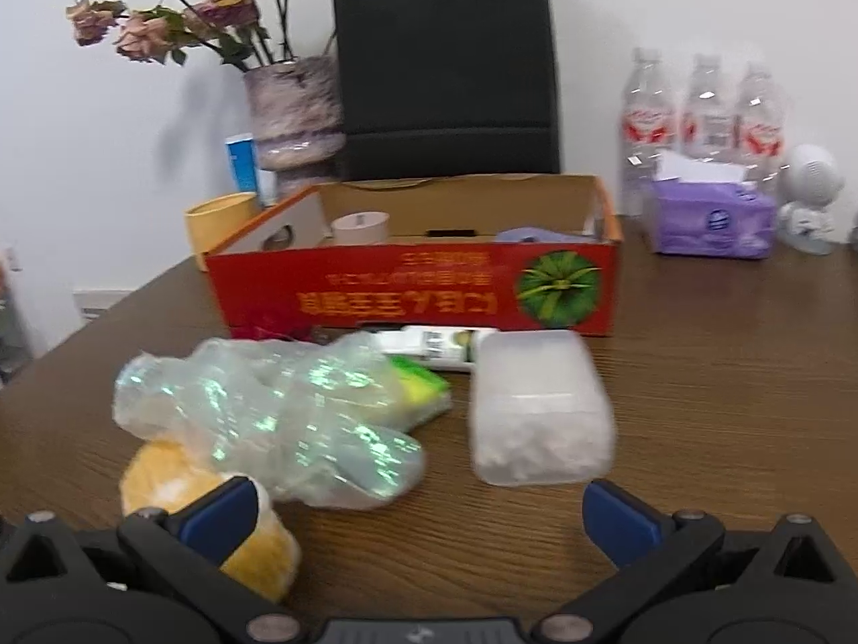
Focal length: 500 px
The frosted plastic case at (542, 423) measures 2.6 in across.
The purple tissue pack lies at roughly 16.9 in from the camera.
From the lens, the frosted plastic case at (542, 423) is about 8.6 in away.
